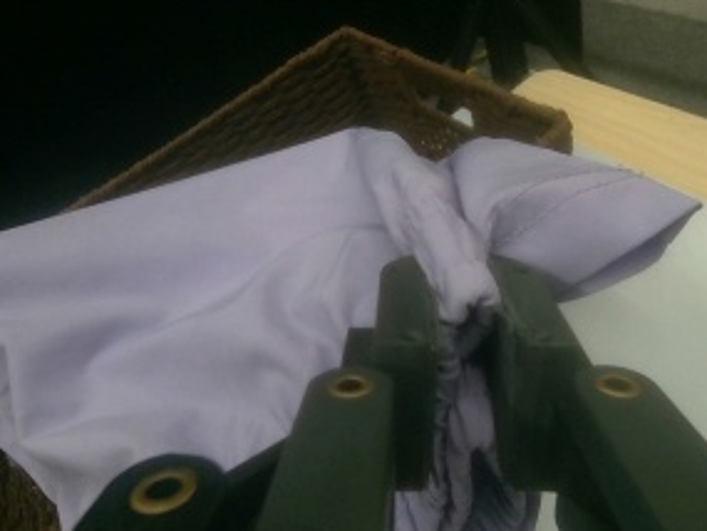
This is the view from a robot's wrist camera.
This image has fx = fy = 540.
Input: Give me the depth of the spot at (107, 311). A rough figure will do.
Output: approximately 0.18 m
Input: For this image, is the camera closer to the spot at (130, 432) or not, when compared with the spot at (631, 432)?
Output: nope
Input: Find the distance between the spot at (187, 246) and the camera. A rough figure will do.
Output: approximately 0.19 m
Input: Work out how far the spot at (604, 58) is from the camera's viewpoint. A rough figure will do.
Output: approximately 1.55 m
